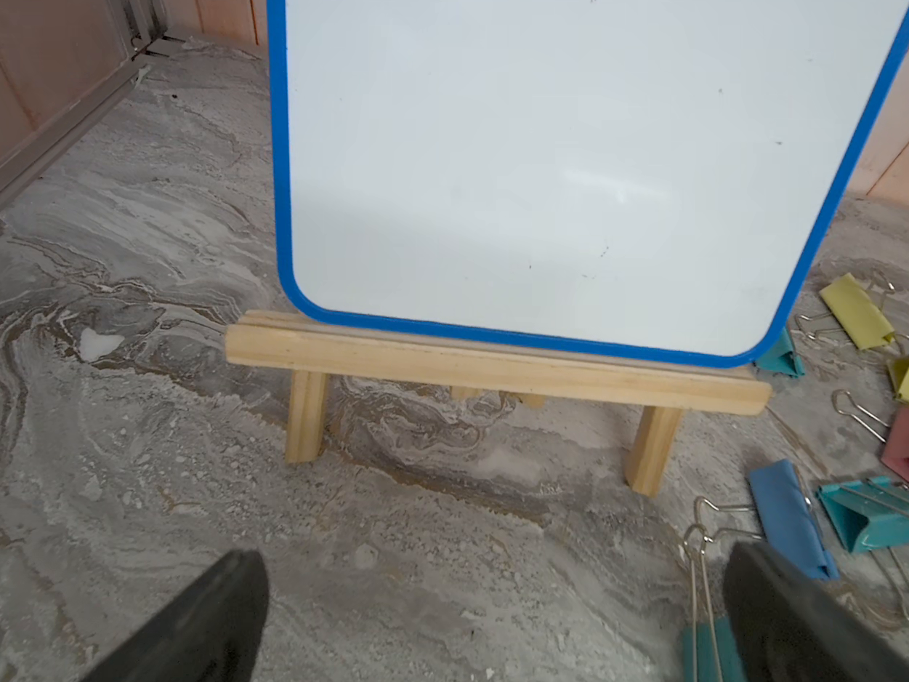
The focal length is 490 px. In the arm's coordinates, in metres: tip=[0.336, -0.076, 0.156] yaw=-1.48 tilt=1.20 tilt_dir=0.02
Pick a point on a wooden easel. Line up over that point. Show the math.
Wooden easel: pixel (278, 340)
Spot straight below the gripper: (432, 658)
Gap right in the picture ~ -0.072 m
Gap up in the picture ~ 0.082 m
Picture right, in the arm's axes = (cos(yaw), sin(yaw)) = (cos(-1.48), sin(-1.48)) = (0.091, -0.996)
Picture up, in the arm's axes = (-sin(yaw), cos(yaw)) = (0.996, 0.091)
Move = gap right * picture right + gap up * picture up = -0.072 * (0.091, -0.996) + 0.082 * (0.996, 0.091) = (0.075, 0.079) m
Goal = tip + move = (0.336, -0.076) + (0.075, 0.079) = (0.411, 0.003) m
Distance to move = sqrt(0.075**2 + 0.079**2) = 0.109 m
Lined up before moving (within 0.02 m)? 0.109 >= 0.02, so no
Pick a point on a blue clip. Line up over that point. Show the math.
Blue clip: pixel (869, 510)
Spot straight below the gripper: (432, 658)
Gap right in the picture ~ 0.230 m
Gap up in the picture ~ 0.064 m
Picture right, in the arm's axes = (cos(yaw), sin(yaw)) = (cos(-1.48), sin(-1.48)) = (0.091, -0.996)
Picture up, in the arm's axes = (-sin(yaw), cos(yaw)) = (0.996, 0.091)
Move = gap right * picture right + gap up * picture up = 0.230 * (0.091, -0.996) + 0.064 * (0.996, 0.091) = (0.085, -0.223) m
Goal = tip + move = (0.336, -0.076) + (0.085, -0.223) = (0.421, -0.299) m
Distance to move = sqrt(0.085**2 + (-0.223)**2) = 0.239 m
Lined up before moving (within 0.02 m)? 0.239 >= 0.02, so no
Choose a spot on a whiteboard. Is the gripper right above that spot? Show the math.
Whiteboard: pixel (593, 37)
Spot straight below the gripper: (432, 658)
Gap right in the picture ~ 0.025 m
Gap up in the picture ~ 0.137 m
Picture right, in the arm's axes = (cos(yaw), sin(yaw)) = (cos(-1.48), sin(-1.48)) = (0.091, -0.996)
Picture up, in the arm's axes = (-sin(yaw), cos(yaw)) = (0.996, 0.091)
Move = gap right * picture right + gap up * picture up = 0.025 * (0.091, -0.996) + 0.137 * (0.996, 0.091) = (0.139, -0.012) m
Goal = tip + move = (0.336, -0.076) + (0.139, -0.012) = (0.475, -0.088) m
Distance to move = sqrt(0.139**2 + (-0.012)**2) = 0.140 m
Lined up (within 0.02 m)? 0.140 >= 0.02, so no
